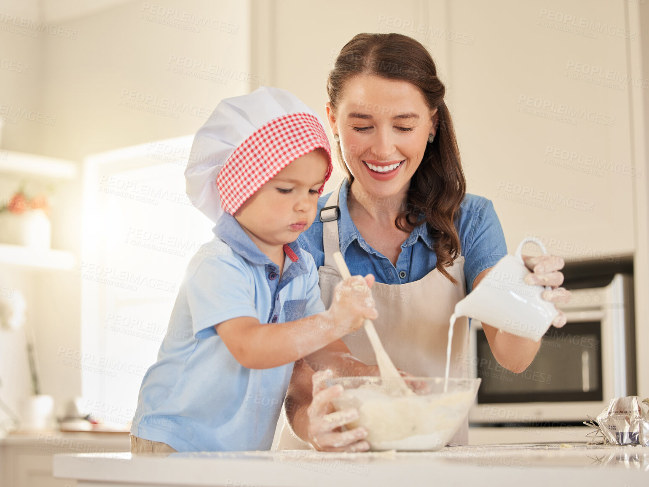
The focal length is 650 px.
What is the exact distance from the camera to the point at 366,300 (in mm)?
817

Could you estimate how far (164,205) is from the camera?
10.6 ft

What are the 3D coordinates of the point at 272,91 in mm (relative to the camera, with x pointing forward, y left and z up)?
(1047, 85, 245)

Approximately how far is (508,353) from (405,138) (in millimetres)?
439

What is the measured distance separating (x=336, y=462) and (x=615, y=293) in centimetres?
167

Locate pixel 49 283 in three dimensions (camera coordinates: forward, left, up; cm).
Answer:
(344, 145, -21)

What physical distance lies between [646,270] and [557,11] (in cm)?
88

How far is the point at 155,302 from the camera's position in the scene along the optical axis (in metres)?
3.26

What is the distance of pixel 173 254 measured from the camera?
3204 mm

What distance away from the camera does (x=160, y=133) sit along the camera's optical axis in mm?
3213

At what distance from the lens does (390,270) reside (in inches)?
52.2

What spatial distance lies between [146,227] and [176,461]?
2.70m

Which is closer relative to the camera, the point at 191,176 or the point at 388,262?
the point at 191,176

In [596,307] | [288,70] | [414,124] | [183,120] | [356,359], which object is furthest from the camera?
[183,120]

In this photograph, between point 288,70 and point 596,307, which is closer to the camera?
point 596,307

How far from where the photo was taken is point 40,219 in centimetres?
324

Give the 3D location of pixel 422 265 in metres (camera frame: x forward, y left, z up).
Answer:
(1.32, -0.20, -0.04)

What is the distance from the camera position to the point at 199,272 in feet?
3.07

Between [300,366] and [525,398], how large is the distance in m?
1.36

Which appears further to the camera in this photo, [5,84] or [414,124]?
[5,84]

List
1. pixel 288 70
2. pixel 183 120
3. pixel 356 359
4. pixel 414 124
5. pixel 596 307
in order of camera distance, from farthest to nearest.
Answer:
pixel 183 120 → pixel 288 70 → pixel 596 307 → pixel 414 124 → pixel 356 359

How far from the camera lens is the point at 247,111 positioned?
1014 mm

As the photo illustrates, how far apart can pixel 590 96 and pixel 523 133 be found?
23 cm
